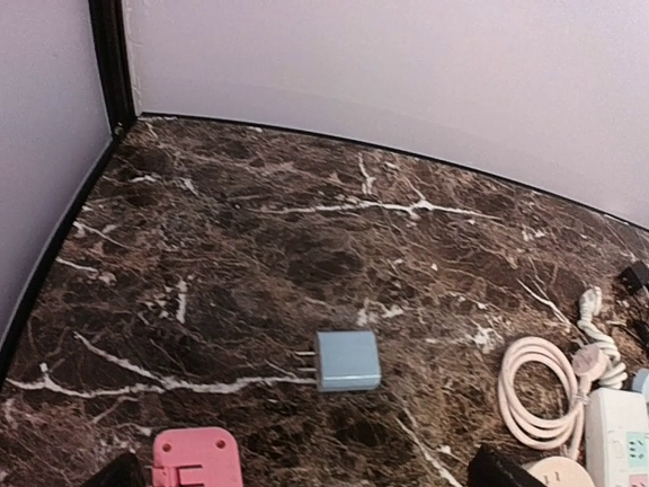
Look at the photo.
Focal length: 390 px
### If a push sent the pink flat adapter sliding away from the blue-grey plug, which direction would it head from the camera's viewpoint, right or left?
Left.

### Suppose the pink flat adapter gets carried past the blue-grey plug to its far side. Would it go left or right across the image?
Right.

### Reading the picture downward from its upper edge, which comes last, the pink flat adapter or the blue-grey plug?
The pink flat adapter.

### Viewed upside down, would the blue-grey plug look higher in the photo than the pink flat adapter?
No.

